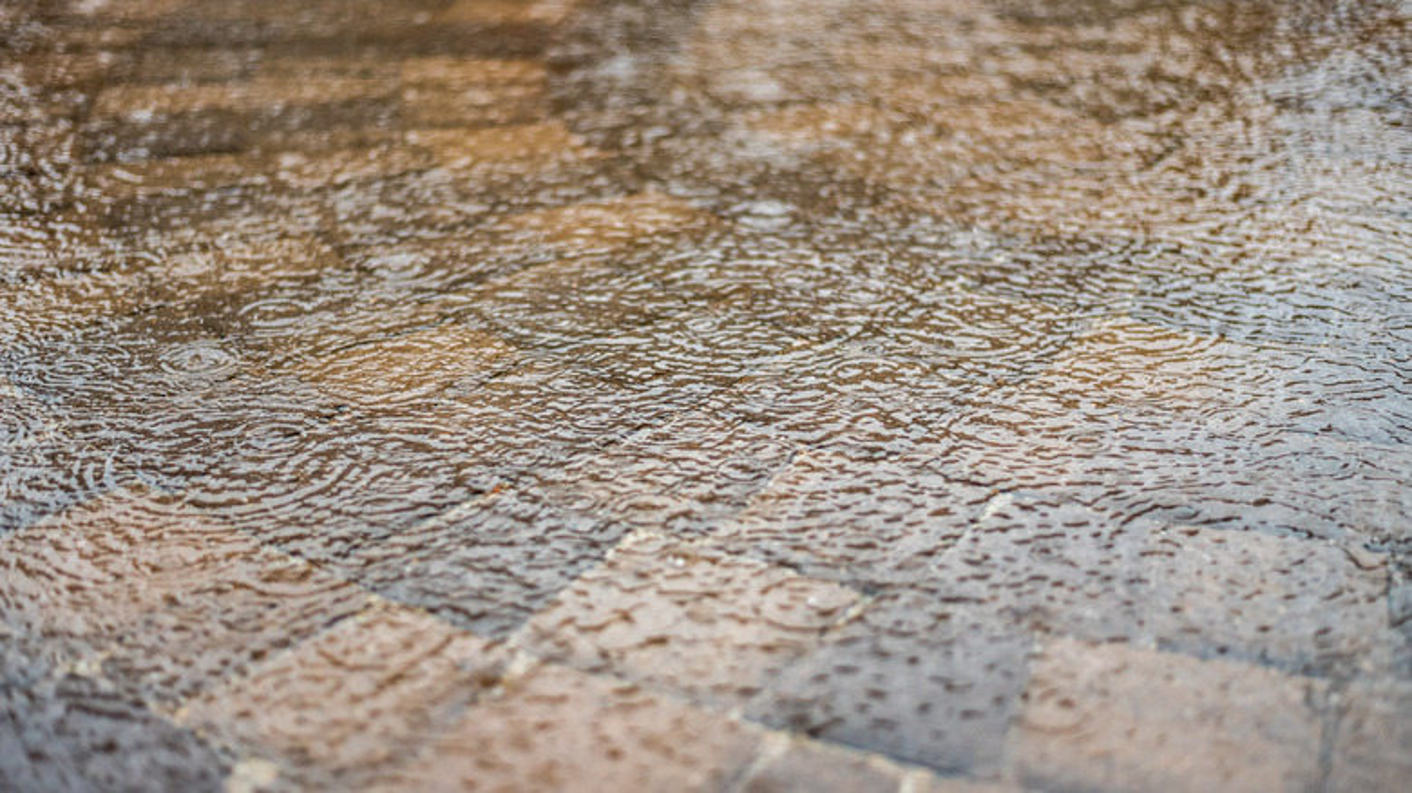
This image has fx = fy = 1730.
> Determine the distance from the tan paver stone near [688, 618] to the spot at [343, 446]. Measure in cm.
31.7 cm
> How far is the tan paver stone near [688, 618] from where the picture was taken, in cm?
103.2 cm
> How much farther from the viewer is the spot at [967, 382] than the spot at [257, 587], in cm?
21.5 cm
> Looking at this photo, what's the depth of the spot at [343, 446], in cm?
121.1 cm
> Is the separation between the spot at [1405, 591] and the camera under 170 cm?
yes
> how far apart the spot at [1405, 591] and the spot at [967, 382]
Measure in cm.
35.5 cm
